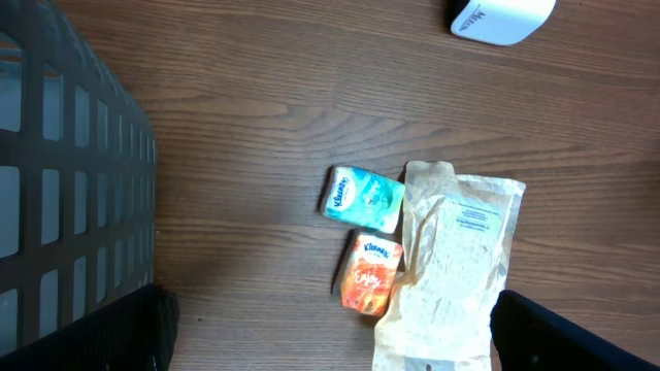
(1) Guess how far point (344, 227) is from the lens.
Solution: 35.4 centimeters
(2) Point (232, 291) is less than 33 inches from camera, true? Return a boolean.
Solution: true
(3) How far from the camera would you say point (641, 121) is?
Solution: 43.4 centimeters
